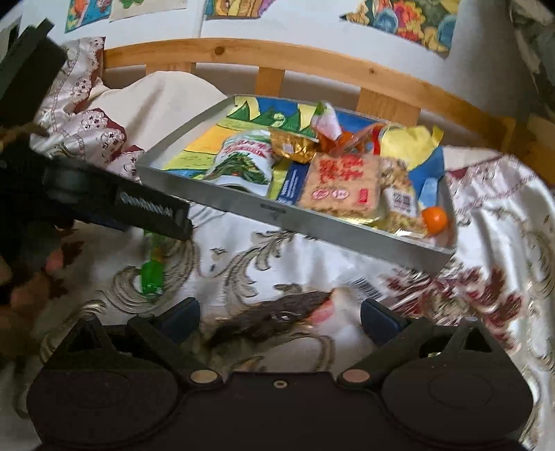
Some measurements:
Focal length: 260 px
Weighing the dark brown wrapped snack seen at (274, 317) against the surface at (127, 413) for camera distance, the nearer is the surface at (127, 413).
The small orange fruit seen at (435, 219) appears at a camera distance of 22cm.
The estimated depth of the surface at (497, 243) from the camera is 19cm.
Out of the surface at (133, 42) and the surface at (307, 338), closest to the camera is the surface at (307, 338).
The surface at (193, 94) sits 39cm from the camera.
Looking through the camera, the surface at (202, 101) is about 39cm away.
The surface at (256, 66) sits 40cm from the camera.
